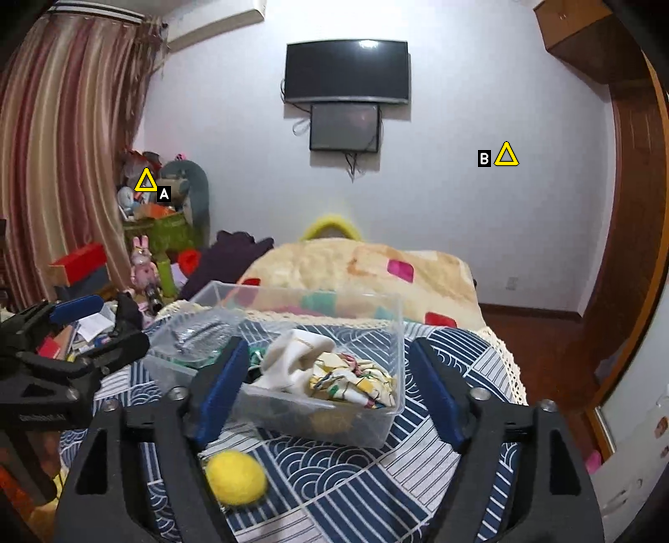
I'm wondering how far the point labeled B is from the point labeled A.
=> 2467mm.
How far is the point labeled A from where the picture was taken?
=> 1483mm.
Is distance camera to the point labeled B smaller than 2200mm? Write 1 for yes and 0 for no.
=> 1
